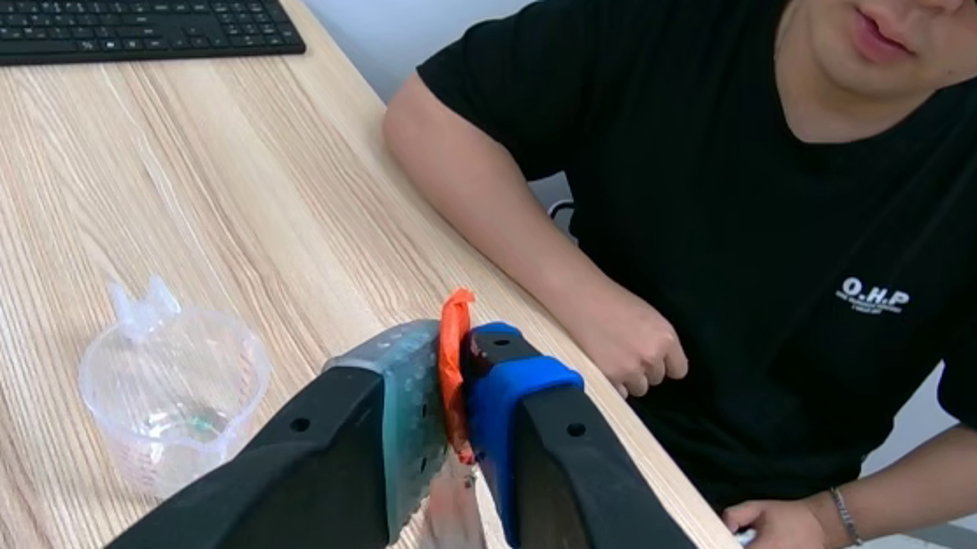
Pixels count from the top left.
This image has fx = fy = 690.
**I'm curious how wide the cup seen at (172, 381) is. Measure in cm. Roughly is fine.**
9

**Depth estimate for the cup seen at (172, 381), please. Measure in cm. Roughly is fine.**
45

